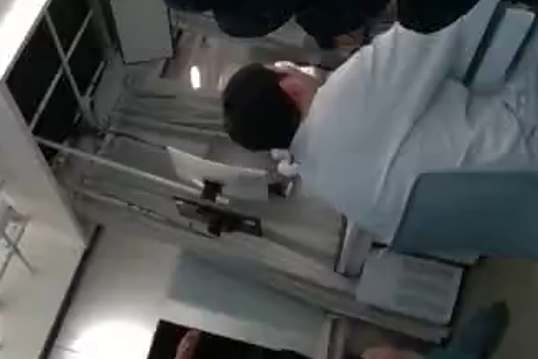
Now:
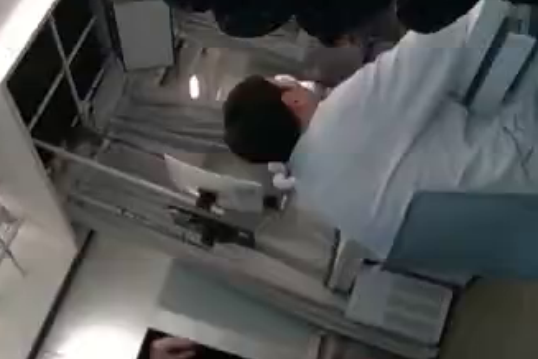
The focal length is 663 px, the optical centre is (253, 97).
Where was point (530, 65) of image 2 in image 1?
[530, 40]
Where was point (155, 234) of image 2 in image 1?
[162, 226]
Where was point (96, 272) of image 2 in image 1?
[105, 266]
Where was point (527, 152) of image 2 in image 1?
[530, 129]
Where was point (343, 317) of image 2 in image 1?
[353, 300]
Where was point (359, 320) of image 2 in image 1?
[370, 303]
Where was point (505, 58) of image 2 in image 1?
[505, 34]
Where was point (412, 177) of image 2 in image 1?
[414, 159]
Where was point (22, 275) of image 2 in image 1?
[31, 273]
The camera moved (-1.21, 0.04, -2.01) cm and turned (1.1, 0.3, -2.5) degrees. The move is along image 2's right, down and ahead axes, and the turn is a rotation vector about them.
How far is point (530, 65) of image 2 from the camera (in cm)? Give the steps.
In image 1: (530, 40)
Lens distortion: small
Without the rotation = (530, 40) rotated by (-1.1, -0.3, 2.5) degrees = (528, 65)
Parallax in x = 528 - 530 = -2 px, too small to triangulate
Estimated depth ≈ 149.0 cm
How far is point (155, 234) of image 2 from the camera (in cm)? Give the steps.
In image 1: (162, 226)
Lens distortion: small
Without the rotation = (162, 226) rotated by (-1.1, -0.3, 2.5) degrees = (152, 235)
Parallax in x = 152 - 155 = -3 px, too small to triangulate
Estimated depth ≈ 459.4 cm
